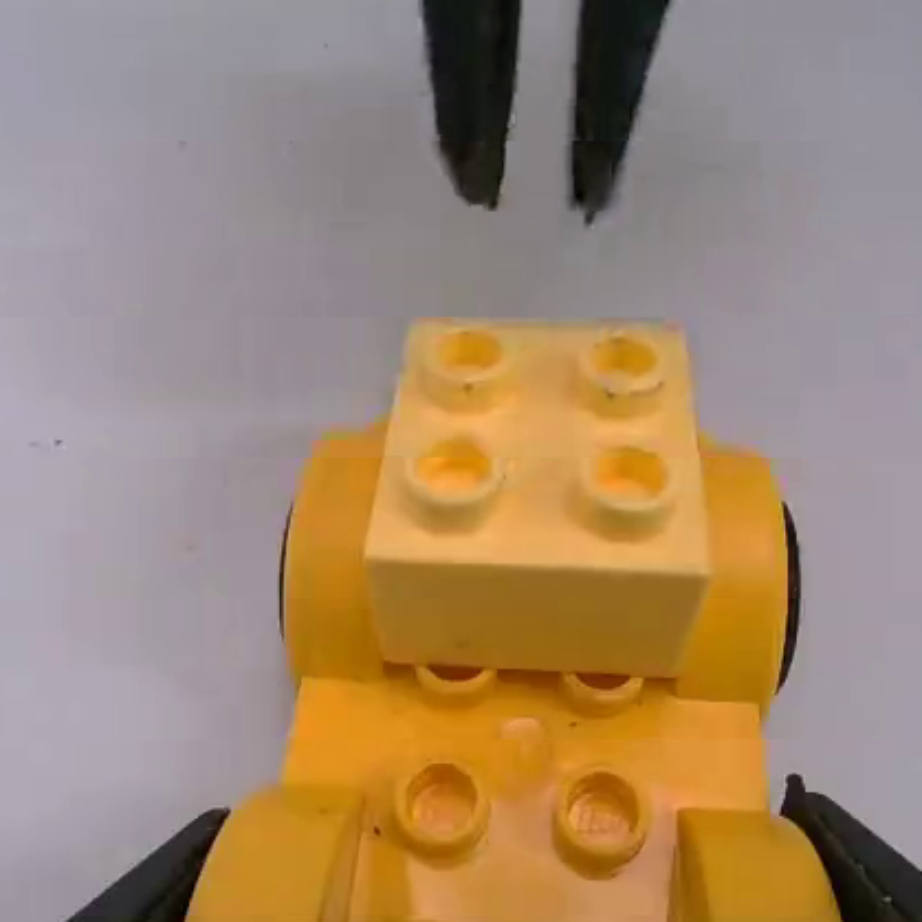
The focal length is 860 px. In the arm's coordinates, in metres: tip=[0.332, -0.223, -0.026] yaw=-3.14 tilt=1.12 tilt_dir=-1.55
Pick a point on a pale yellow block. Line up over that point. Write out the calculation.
Pale yellow block: pixel (542, 498)
Spot straight below the gripper: (511, 848)
Gap right in the picture ≈ 0.005 m
Gap up in the picture ≈ 0.023 m
Picture right, in the arm's axes = (cos(yaw), sin(yaw)) = (cos(-3.14), sin(-3.14)) = (-1.000, -0.002)
Picture up, in the arm's axes = (-sin(yaw), cos(yaw)) = (0.002, -1.000)
Move = gap right × picture right + gap up × picture up = 0.005 × (-1.000, -0.002) + 0.023 × (0.002, -1.000) = (-0.005, -0.023) m
Goal = tip + move = (0.332, -0.223) + (-0.005, -0.023) = (0.327, -0.246) m
Length of the move = √((-0.005)² + (-0.023)²) = 0.024 m
Lined up before moving (within 0.02 m)? 0.024 ≥ 0.02, so no
